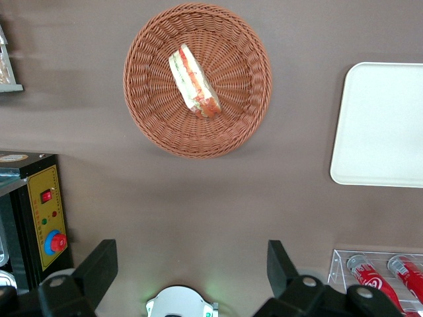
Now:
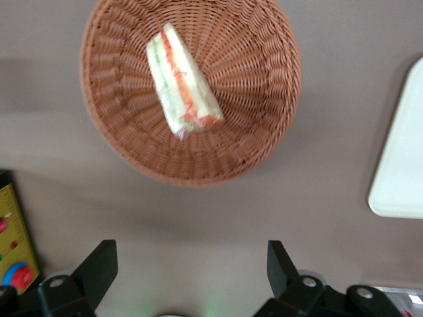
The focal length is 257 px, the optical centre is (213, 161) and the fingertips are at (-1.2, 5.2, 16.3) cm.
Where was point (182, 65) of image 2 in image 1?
[193, 68]
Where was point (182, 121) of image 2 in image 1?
[194, 101]
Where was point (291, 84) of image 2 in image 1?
[266, 82]
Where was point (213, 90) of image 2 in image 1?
[213, 88]
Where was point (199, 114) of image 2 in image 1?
[205, 97]
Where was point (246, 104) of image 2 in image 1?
[236, 99]
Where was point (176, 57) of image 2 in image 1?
[189, 64]
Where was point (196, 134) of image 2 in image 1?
[201, 121]
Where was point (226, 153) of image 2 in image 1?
[223, 135]
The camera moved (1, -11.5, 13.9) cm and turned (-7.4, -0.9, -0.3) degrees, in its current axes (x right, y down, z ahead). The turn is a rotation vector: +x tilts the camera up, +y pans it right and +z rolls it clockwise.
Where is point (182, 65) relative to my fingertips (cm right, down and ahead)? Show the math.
Same point in image 1: (193, 68)
Lens distortion: small
Corrected for the turn = (193, 68) rotated by (7.4, 0.9, 0.3) degrees = (197, 28)
Parallax in y = 28 - 65 = -37 px
Pixels from centre = 28 - 161 = -133 px
Depth = (focal length * move down - pixels from centre * move ahead) / parallax = (257 * (-11.5) - (-133) * 13.9) / (-37) = (-2955.5 - (-1848.7)) / (-37) = -1106.8 / (-37) = 29.9 cm
Right of the camera: about -3.7 cm
Down from the camera: about -11.4 cm
From the fingertips = (right, down, depth) - fingertips = (-3.7, -11.4, 29.9) - (-1.2, 5.2, 16.3) = (-2.5, -16.6, 13.6) cm
Is that point where the fingertips would close? no
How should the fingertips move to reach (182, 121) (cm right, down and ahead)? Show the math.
Same point in image 1: (194, 101)
Lens distortion: small
Corrected for the turn = (194, 101) rotated by (7.4, 0.9, 0.3) degrees = (198, 65)
Parallax in y = 65 - 121 = -56 px
Pixels from centre = 65 - 161 = -96 px
Depth = (focal length * move down - pixels from centre * move ahead) / parallax = (257 * (-11.5) - (-96) * 13.9) / (-56) = (-2955.5 - (-1334.4)) / (-56) = -1621.1 / (-56) = 28.9 cm
Right of the camera = (x - centre x) * depth / focal length = (182 - 213) * 28.9 / 257 = -3.5 cm
Down from the camera = (y - centre y) * depth / focal length = (121 - 161) * 28.9 / 257 = -4.5 cm
From the fingertips = (right, down, depth) - fingertips = (-3.5, -4.5, 28.9) - (-1.2, 5.2, 16.3) = (-2.3, -9.7, 12.6) cm
Is that point where the fingertips would close? no
